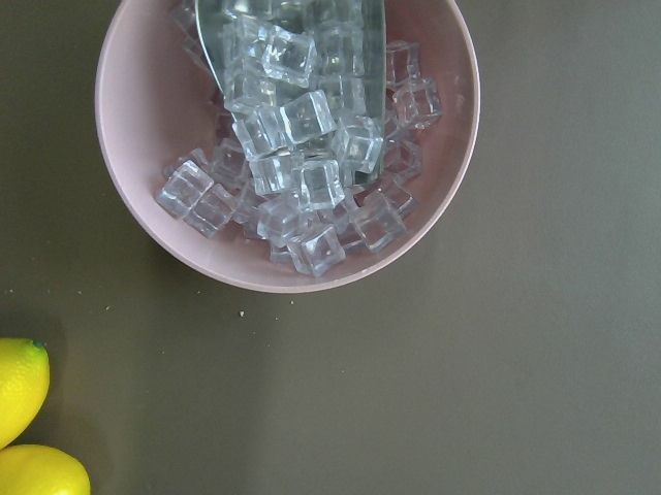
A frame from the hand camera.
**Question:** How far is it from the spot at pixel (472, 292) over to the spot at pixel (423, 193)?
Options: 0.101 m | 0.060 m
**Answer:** 0.101 m

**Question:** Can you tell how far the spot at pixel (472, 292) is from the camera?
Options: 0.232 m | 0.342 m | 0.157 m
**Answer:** 0.342 m

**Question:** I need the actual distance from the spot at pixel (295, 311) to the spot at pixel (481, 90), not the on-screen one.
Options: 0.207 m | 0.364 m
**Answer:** 0.207 m

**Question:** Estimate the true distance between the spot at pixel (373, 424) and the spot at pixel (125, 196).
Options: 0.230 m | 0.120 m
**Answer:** 0.230 m

